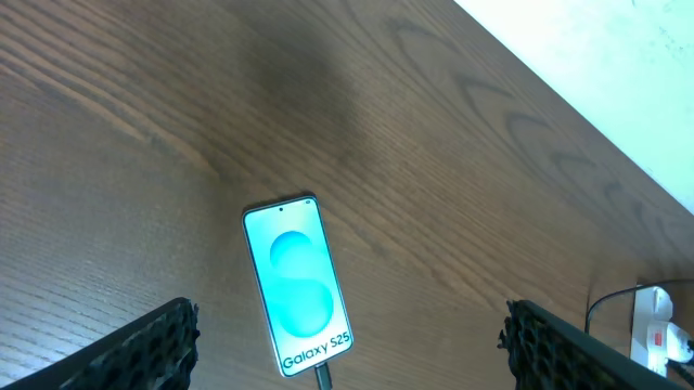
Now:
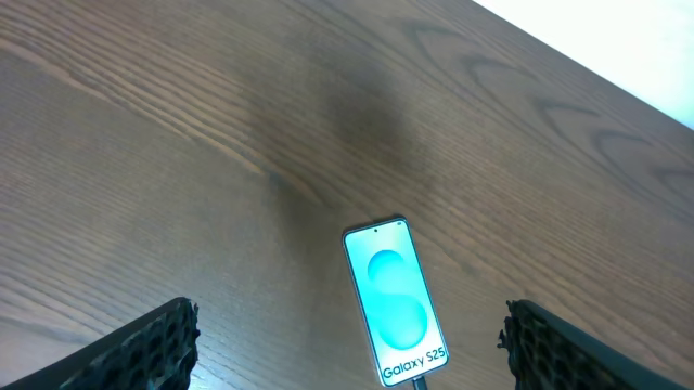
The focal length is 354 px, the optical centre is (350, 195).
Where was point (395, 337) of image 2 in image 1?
[297, 324]
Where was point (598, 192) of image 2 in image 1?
[504, 173]
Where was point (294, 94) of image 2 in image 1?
[186, 40]
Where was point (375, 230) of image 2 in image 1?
[281, 209]
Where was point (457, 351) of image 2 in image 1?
[362, 334]
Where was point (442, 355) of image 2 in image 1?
[347, 340]
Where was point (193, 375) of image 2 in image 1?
hidden
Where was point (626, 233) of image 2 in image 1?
[524, 213]
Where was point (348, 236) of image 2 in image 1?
[249, 215]
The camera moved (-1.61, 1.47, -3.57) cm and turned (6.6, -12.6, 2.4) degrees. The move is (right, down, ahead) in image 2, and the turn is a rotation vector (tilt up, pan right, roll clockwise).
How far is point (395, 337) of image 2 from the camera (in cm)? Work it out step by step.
Match in image 1: (297, 324)
Lens distortion: small
Without the rotation = (297, 324) rotated by (-6.6, 12.6, -2.4) degrees = (381, 372)
Disparity in y = 372 - 337 = 35 px
Pixels from centre = 372 - 195 = 177 px
Depth = (focal length * move down - pixels from centre * move ahead) / disparity = (354 * 1.47 - 177 * (-3.57)) / 35 = (520.38 - (-631.89)) / 35 = 1152.27 / 35 = 32.9 cm
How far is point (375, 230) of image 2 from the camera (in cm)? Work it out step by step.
Match in image 1: (281, 209)
Lens distortion: small
Without the rotation = (281, 209) rotated by (-6.6, 12.6, -2.4) degrees = (361, 251)
Disparity in y = 251 - 230 = 21 px
Pixels from centre = 251 - 195 = 56 px
Depth = (focal length * move down - pixels from centre * move ahead) / disparity = (354 * 1.47 - 56 * (-3.57)) / 21 = (520.38 - (-199.92)) / 21 = 720.3 / 21 = 34.3 cm
